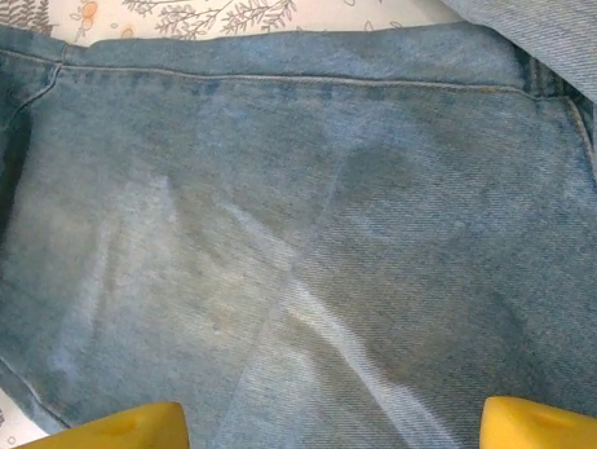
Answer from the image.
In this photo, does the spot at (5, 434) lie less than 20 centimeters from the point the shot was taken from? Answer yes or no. No
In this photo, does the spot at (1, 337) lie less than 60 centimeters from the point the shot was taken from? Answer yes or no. Yes
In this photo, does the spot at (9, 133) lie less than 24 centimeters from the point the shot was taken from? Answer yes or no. No
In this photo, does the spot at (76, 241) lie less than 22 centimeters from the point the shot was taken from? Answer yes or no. No
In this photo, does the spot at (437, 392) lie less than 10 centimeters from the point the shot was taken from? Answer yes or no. No
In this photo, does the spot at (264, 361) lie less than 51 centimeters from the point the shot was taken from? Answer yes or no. Yes
